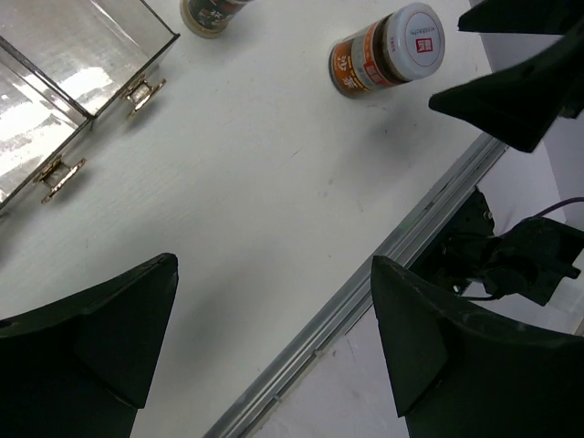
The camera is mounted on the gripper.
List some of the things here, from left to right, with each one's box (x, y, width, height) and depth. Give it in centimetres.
- clear glass box: [0, 0, 179, 209], 25.8 cm
- glass spice jar: [329, 3, 116, 95], 29.8 cm

